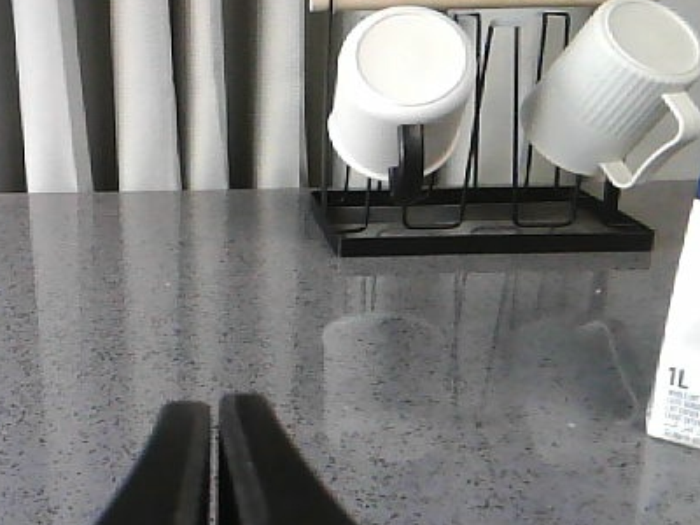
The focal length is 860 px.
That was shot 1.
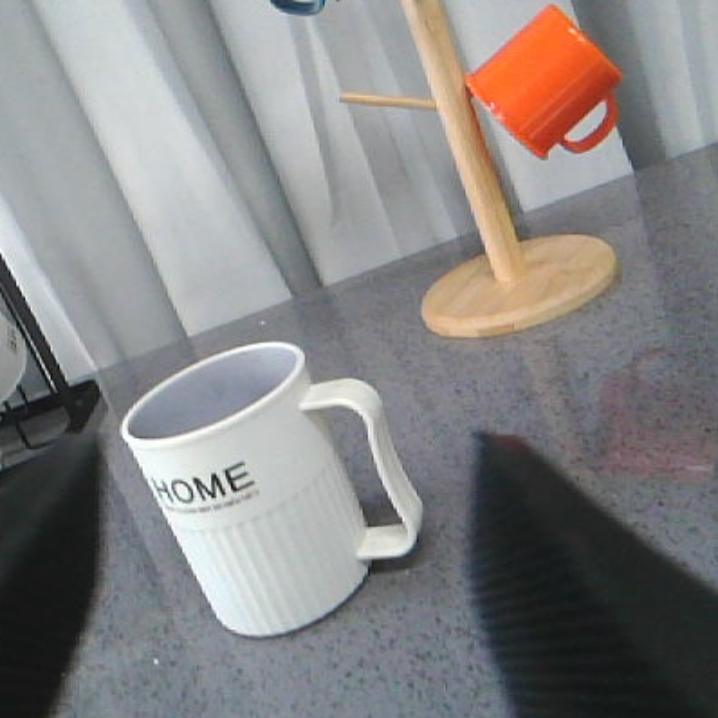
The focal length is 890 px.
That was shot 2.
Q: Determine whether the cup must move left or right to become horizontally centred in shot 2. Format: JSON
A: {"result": "right"}
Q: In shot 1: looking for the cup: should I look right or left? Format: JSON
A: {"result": "right"}
